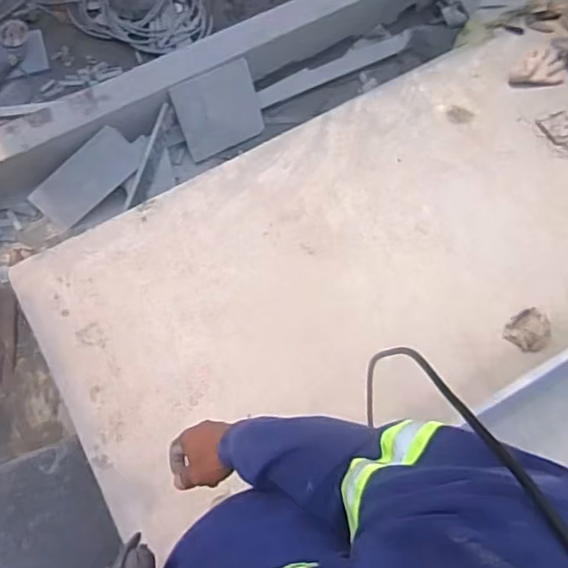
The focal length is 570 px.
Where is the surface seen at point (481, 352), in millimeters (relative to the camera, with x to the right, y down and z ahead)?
(494, 158, 1562)

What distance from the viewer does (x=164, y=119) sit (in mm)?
1700

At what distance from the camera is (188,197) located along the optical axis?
5.261 feet

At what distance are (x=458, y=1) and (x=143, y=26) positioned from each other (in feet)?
3.763

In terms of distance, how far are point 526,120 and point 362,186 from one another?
567 millimetres

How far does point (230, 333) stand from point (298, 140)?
24.48 inches

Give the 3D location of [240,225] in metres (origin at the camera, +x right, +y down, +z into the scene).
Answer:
(-0.134, -0.180, 1.617)

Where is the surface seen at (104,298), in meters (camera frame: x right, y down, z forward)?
(-0.494, 0.028, 1.510)

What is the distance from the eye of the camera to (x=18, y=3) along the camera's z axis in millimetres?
1915

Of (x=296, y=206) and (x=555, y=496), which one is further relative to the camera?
(x=296, y=206)

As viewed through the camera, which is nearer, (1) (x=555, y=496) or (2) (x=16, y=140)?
(1) (x=555, y=496)

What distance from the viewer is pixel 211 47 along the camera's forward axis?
5.797ft

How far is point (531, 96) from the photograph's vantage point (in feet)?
5.913

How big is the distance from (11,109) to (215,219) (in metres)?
0.812

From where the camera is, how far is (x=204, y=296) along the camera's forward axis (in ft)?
5.088

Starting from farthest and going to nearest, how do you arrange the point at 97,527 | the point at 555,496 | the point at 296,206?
the point at 296,206 → the point at 97,527 → the point at 555,496

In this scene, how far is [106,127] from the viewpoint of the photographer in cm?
166.1

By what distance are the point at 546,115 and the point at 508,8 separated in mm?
407

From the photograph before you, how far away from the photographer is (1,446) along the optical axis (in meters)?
1.561

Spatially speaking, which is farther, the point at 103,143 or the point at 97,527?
the point at 103,143

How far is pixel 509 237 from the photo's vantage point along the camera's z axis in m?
1.678

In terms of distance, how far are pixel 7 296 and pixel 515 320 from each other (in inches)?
55.51

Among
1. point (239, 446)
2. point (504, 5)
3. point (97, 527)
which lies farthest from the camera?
point (504, 5)
